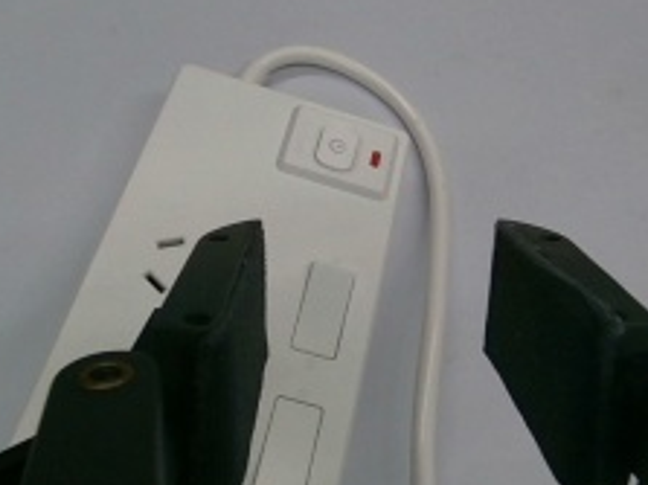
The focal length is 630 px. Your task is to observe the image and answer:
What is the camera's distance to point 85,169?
0.748 feet

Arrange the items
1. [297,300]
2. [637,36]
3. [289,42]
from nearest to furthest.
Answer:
[297,300] → [289,42] → [637,36]

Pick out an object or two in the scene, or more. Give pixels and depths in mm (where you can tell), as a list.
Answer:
- cable [434, 280]
- power strip [201, 149]: 211 mm

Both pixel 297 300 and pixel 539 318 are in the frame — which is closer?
pixel 539 318

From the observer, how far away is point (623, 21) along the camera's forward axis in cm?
31.7

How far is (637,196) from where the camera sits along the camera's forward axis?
0.875ft

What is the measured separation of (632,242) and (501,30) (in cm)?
11.7

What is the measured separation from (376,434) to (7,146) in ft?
0.535

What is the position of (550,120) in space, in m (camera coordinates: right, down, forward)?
(0.100, -0.054, 0.277)

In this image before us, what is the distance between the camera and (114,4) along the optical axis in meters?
0.265

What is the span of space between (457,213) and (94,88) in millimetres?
148

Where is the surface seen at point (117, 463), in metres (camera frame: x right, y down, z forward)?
(-0.020, 0.021, 0.060)

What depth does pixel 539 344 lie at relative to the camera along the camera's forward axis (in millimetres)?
92

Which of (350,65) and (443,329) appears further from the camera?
(350,65)

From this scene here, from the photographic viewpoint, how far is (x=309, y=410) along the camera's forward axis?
17.6 centimetres

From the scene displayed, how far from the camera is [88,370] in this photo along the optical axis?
7.4cm

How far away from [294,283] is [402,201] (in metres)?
0.068

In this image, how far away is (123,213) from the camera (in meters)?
0.195
